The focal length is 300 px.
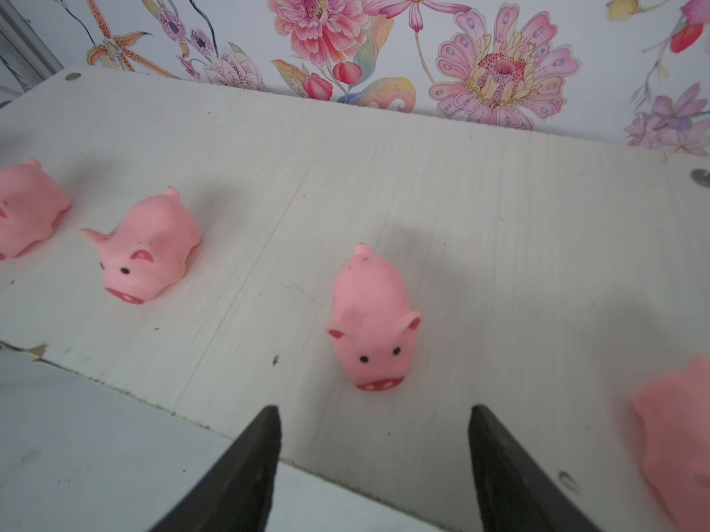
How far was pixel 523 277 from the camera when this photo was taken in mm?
133

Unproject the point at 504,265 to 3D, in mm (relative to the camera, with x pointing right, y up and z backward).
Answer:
(71, 0, -137)

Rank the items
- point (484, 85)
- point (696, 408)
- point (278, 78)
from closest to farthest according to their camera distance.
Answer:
1. point (696, 408)
2. point (484, 85)
3. point (278, 78)

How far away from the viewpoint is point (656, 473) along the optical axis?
3.44 inches

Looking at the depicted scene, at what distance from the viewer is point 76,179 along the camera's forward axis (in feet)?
0.639

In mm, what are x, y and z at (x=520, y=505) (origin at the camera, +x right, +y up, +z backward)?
(38, -51, -67)

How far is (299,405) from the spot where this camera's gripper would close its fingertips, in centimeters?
3.3

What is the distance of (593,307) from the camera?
0.122 metres

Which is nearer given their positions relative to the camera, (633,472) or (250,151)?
(633,472)

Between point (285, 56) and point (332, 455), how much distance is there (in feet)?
1.410

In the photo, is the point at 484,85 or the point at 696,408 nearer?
the point at 696,408

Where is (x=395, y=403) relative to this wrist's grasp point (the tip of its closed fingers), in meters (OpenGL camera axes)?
(0.008, 0.000, -0.016)

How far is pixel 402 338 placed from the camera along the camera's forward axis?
3.97 inches

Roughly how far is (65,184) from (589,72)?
0.451m

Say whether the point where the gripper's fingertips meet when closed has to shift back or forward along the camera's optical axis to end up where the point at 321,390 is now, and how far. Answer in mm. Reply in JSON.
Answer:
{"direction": "forward", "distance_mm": 21}

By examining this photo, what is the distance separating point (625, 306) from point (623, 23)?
28.6 centimetres

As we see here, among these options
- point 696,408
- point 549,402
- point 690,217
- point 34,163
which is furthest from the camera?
point 34,163

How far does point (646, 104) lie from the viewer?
287mm

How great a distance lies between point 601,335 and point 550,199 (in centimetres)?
7.1

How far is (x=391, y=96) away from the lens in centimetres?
38.0

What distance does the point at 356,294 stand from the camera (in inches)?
4.25

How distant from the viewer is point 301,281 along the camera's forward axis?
143 mm

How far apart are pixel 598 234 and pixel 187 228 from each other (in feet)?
0.658

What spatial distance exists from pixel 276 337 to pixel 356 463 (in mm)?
55

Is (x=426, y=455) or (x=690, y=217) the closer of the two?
(x=426, y=455)

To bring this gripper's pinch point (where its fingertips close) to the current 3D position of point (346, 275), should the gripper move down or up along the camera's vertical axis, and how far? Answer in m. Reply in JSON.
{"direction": "up", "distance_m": 0.044}

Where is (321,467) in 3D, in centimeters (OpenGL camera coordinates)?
(-1.1, -6.4, -10.5)
